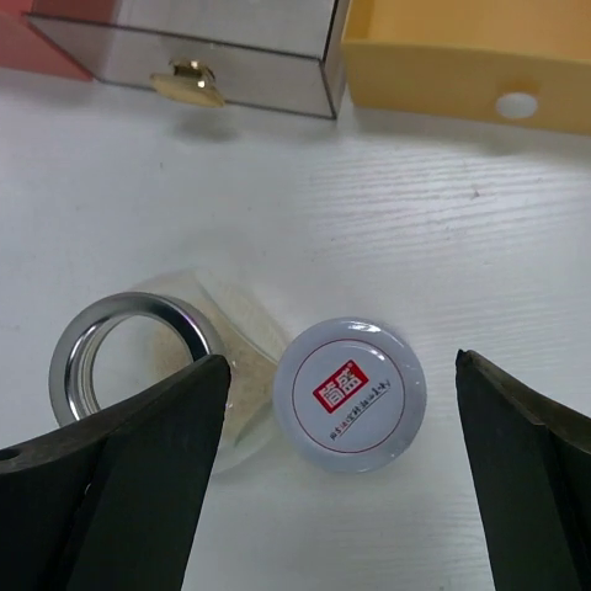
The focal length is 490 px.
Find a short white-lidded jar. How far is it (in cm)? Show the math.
Position in the image: (349, 381)
Opposite edges: (273, 395), (425, 395)
Apparent size = 425 - 273 = 152 px
Physical size ≈ 5.9 cm
Depth = focal length * physical size / apparent size = 490 * 5.9 / 152 = 19.0 cm
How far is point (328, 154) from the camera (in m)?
0.296
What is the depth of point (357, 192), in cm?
29.3
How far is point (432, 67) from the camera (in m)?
0.240
